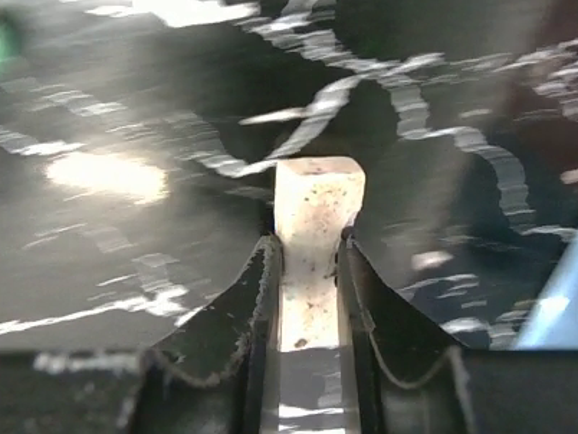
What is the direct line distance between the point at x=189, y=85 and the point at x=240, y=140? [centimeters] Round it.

about 2 cm

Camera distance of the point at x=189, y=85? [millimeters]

about 135 mm

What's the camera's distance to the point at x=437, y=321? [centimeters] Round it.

about 18 cm

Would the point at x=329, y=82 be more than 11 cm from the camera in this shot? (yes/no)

yes

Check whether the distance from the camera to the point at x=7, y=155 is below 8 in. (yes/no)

yes

